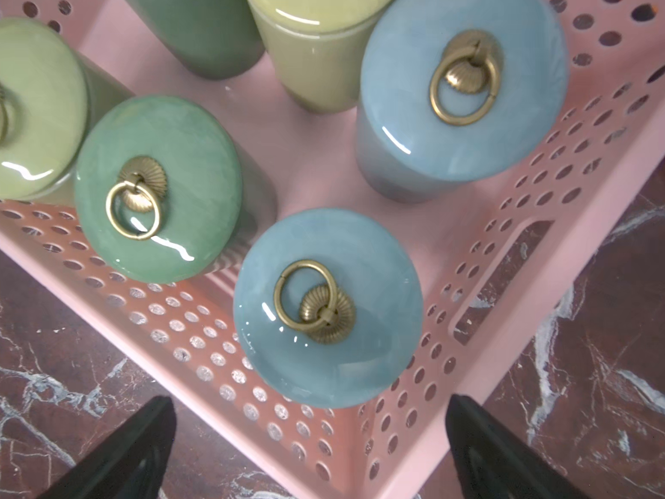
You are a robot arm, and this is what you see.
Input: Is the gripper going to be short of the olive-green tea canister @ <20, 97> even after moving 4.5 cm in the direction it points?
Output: Yes
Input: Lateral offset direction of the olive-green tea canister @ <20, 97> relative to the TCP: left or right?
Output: Left
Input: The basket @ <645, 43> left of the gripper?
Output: No
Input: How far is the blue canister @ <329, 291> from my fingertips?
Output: 3.8 cm
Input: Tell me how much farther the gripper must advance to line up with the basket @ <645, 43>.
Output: 9.5 cm
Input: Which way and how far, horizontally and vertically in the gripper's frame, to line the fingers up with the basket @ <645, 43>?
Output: Right 15.3 cm / up 10.6 cm
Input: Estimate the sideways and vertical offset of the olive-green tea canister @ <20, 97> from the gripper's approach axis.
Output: Left 12.5 cm / up 8.6 cm
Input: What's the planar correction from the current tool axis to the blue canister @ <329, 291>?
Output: Right 0.7 cm / up 2.4 cm
